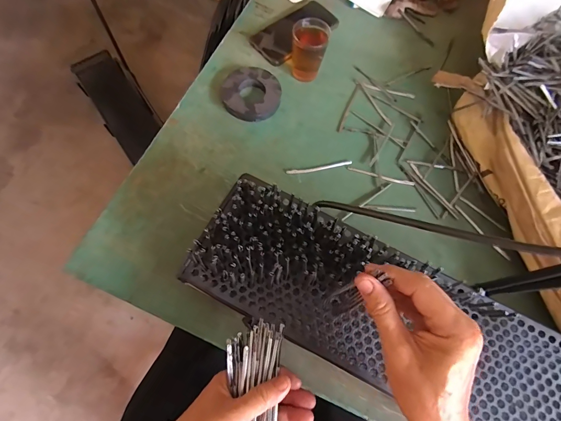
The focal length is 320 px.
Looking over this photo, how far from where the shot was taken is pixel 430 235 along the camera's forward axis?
44.9 centimetres

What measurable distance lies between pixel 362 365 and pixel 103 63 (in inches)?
53.99

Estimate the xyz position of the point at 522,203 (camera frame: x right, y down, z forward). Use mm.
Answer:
(327, -10, 429)

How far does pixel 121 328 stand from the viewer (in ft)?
3.164

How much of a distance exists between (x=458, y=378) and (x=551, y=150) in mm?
374

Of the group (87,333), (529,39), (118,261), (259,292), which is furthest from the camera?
(87,333)

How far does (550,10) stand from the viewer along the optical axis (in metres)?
0.627

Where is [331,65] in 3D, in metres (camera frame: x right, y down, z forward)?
(0.090, -0.258, 0.565)

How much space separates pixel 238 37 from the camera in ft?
1.903

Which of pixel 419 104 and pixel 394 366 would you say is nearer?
pixel 394 366

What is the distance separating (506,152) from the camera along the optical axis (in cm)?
44.9

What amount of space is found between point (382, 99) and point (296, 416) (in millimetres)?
487

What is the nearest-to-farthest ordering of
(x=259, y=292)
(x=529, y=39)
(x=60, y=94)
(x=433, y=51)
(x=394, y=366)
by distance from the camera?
1. (x=394, y=366)
2. (x=259, y=292)
3. (x=529, y=39)
4. (x=433, y=51)
5. (x=60, y=94)

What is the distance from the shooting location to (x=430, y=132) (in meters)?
0.527

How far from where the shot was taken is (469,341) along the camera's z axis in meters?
0.210

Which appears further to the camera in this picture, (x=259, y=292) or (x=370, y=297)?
(x=259, y=292)

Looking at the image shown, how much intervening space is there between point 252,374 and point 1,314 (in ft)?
3.563

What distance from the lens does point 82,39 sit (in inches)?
57.06

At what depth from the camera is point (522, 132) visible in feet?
1.438

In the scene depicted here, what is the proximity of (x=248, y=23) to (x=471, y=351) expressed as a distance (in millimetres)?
617

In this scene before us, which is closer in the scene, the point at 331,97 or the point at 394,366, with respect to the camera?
the point at 394,366

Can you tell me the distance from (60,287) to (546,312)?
1174mm

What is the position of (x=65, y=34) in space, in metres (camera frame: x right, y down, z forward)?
(-0.948, -0.774, 1.395)
